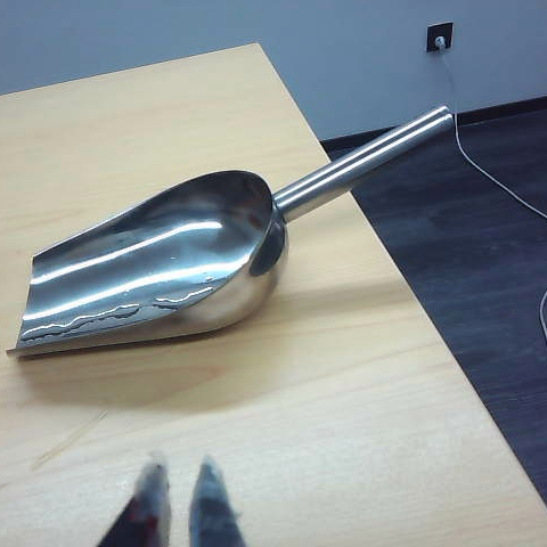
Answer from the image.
- If we only count the gripper's forward direction, how far is the steel scoop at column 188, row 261 from the fingertips? (in metres)
- around 0.206 meters
